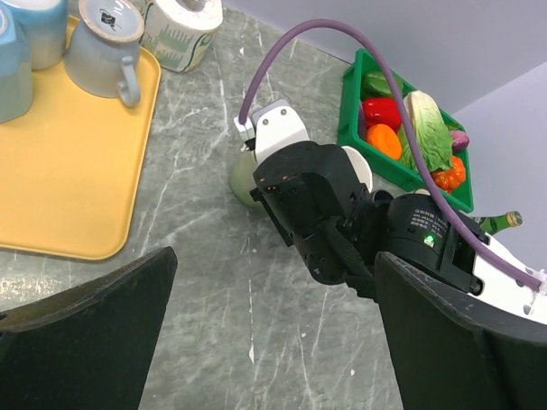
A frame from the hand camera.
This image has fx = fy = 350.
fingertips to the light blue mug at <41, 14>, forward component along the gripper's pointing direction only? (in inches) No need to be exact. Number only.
12
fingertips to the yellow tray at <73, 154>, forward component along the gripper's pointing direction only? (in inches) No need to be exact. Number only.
9
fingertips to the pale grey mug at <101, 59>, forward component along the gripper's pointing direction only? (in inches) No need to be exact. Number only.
12
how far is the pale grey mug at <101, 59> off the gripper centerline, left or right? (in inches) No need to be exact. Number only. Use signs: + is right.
-8
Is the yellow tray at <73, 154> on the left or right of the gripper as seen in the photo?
left
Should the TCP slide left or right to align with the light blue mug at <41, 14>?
left
